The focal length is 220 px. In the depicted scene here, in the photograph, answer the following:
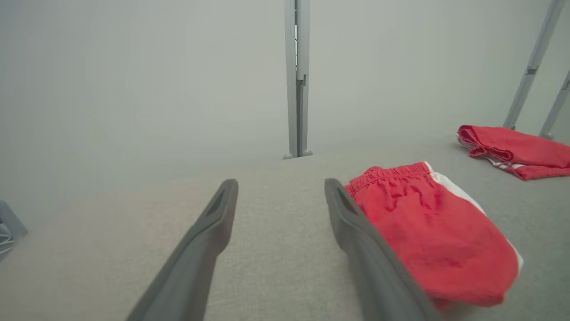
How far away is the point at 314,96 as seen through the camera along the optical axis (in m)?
0.750

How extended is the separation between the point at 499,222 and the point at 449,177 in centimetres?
11.0

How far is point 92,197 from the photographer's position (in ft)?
1.311

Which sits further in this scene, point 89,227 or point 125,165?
point 125,165

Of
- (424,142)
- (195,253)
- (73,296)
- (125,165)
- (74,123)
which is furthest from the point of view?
(125,165)

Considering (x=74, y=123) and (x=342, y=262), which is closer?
(x=342, y=262)

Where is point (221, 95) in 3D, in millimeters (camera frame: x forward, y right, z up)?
(669, -191, 187)

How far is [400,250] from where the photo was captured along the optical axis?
18.1 cm

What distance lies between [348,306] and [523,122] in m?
1.316

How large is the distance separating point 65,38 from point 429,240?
826mm

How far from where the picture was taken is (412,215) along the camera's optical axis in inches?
7.84

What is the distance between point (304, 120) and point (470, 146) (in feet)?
1.538

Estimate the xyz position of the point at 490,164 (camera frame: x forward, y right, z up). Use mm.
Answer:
(404, 393, -12)

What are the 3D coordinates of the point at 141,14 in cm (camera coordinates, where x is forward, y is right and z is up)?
(53.5, -35.9, 36.1)

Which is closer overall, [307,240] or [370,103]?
[307,240]

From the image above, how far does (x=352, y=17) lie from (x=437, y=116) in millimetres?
551

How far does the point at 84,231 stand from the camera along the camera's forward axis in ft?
1.010

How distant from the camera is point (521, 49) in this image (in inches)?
33.35

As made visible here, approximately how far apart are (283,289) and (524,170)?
449mm

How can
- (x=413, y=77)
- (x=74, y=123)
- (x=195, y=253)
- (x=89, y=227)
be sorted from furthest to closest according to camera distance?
(x=413, y=77)
(x=74, y=123)
(x=89, y=227)
(x=195, y=253)

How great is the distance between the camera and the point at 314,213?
0.303 metres

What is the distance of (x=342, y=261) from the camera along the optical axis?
0.769 feet

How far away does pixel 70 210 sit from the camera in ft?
1.194
